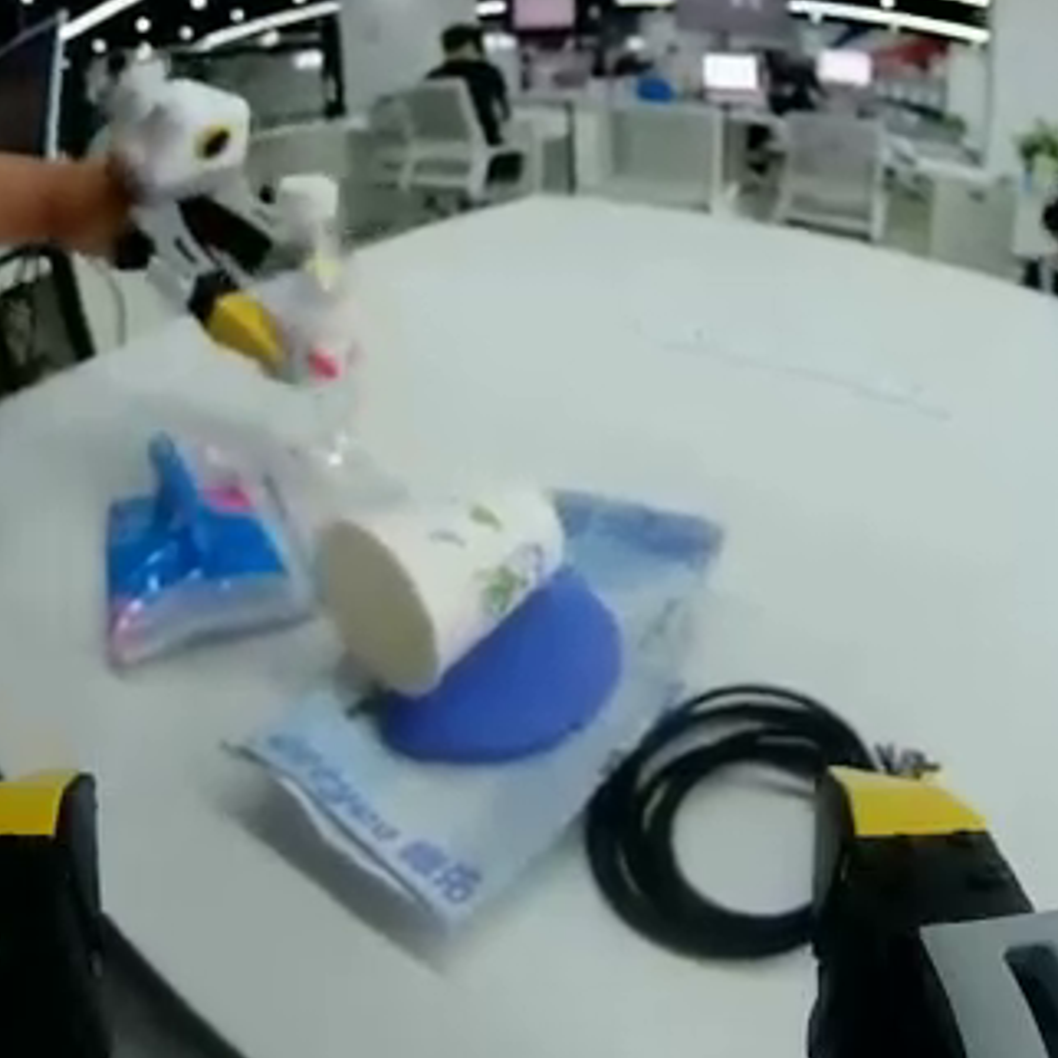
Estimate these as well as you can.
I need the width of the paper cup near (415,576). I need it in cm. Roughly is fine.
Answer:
6 centimeters
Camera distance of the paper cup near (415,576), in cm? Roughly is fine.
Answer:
23 centimeters
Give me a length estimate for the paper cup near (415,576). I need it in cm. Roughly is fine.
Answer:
9 centimeters
